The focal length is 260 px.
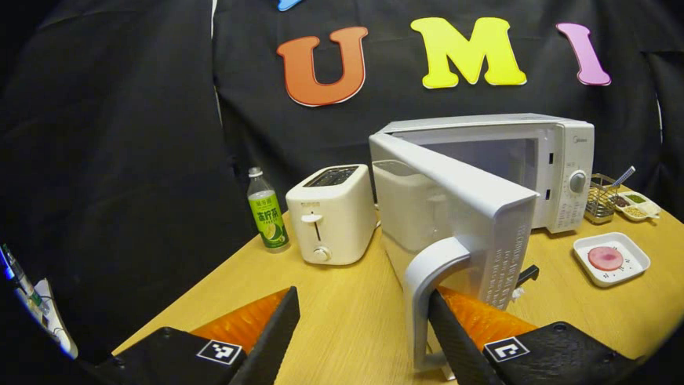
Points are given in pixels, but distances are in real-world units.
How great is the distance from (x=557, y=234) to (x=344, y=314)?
1.403ft

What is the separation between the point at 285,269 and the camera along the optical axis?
17.51 inches

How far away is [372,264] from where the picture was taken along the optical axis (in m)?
0.422

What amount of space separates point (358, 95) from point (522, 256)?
0.699 metres

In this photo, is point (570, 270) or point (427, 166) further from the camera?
point (570, 270)

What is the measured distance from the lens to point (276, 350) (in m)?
0.094

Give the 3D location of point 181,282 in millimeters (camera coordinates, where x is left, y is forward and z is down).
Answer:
(544, 662, 342)

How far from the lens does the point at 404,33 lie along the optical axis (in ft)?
1.995

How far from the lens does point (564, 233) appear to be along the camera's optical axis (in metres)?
0.347

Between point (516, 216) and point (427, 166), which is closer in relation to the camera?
point (516, 216)

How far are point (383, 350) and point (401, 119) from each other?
25.96 inches

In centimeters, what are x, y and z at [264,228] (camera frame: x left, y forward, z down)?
(15.9, 49.1, 8.4)

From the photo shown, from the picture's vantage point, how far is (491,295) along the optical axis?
11.5cm

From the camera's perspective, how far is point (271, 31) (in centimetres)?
66.2

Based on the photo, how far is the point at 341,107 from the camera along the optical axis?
71.5cm

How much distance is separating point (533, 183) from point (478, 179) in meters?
0.350

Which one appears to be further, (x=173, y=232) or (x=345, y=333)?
(x=173, y=232)
